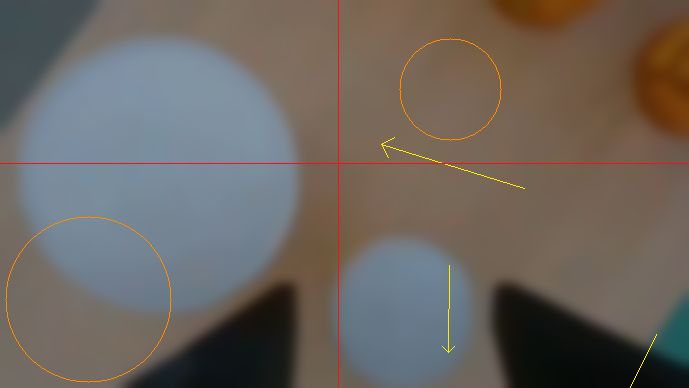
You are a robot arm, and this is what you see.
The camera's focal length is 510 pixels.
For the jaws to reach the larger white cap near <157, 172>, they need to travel four centimetres to the left, four centimetres up and two centimetres back.
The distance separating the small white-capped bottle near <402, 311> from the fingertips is two centimetres.
